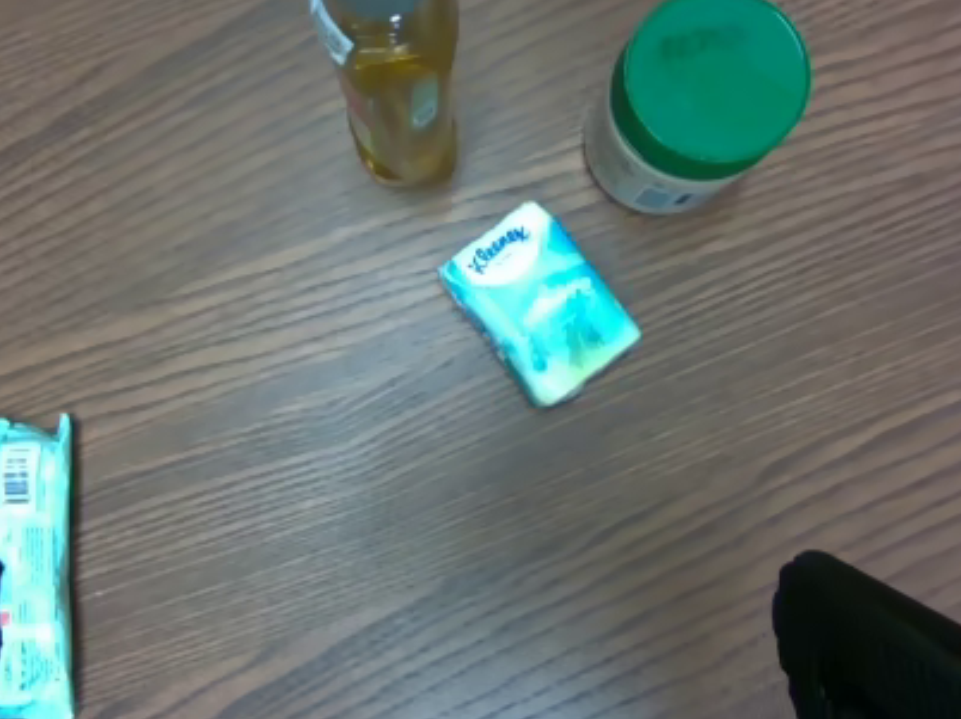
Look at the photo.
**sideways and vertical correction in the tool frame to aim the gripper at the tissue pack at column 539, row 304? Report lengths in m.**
0.053m right, 0.061m down

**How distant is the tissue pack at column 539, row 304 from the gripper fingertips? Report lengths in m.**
0.235m

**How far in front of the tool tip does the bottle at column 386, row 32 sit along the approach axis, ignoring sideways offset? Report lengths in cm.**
16.3cm

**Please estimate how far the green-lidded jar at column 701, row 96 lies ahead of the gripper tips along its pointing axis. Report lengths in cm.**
20.5cm

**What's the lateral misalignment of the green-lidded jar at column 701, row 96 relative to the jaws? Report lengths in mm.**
101mm right

